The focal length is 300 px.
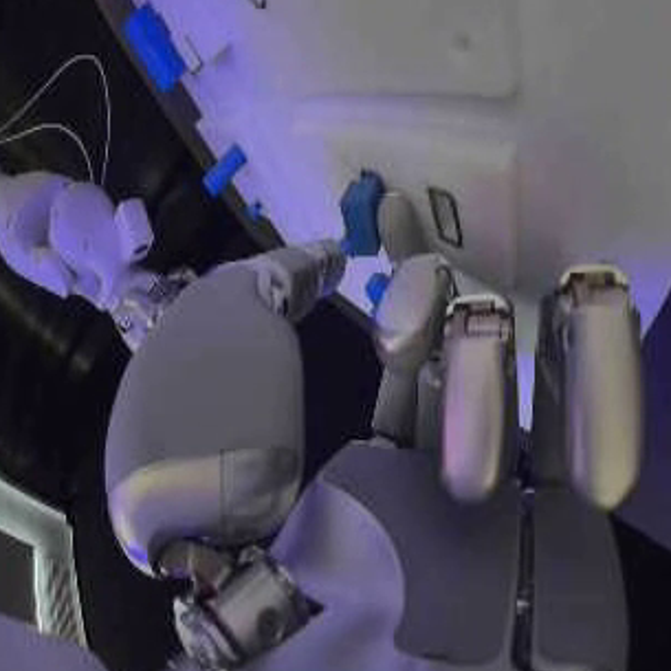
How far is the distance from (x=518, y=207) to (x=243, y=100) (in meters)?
0.18

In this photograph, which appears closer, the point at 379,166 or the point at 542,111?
the point at 542,111

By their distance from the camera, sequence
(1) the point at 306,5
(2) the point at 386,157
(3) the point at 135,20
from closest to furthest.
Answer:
1. (1) the point at 306,5
2. (2) the point at 386,157
3. (3) the point at 135,20

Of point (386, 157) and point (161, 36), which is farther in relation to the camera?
point (161, 36)

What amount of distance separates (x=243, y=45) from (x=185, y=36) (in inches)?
1.51

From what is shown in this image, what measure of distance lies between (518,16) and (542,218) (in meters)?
0.05

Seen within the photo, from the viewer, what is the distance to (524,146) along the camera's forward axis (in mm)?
61

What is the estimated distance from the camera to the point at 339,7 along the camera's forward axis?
0.203 feet

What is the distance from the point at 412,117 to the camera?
0.277 feet

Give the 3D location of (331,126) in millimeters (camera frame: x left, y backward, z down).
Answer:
(3, -116, -73)

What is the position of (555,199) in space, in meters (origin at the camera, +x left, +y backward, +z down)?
(-0.062, -0.065, -0.029)

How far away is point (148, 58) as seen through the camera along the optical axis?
6.61 inches

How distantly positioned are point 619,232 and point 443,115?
0.06 metres

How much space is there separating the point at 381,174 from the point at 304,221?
136mm

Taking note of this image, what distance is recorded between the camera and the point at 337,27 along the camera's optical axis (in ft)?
0.22

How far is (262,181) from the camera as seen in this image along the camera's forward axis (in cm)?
23.4

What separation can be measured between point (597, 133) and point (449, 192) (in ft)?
0.16

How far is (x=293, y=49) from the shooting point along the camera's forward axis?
0.296 feet

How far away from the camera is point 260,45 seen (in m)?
0.10

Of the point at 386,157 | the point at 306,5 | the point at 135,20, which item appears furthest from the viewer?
the point at 135,20

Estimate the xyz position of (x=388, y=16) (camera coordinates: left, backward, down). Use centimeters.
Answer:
(-1.2, -5.5, -6.3)

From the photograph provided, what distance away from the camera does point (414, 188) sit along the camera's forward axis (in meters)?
0.10

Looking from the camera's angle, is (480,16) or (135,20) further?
(135,20)
